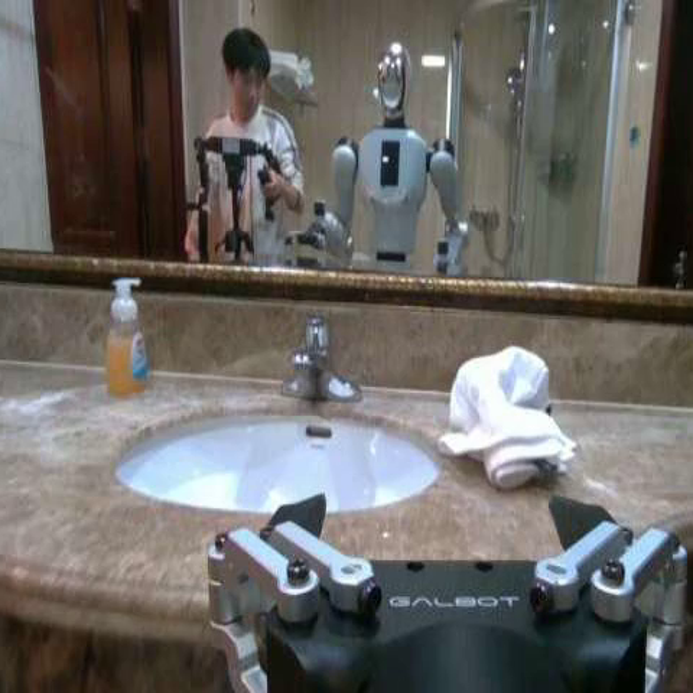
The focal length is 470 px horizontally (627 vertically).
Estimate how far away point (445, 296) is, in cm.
90.7
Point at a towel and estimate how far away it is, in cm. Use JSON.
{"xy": [504, 419], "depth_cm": 61.8}
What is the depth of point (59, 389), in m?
0.837
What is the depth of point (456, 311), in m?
0.914
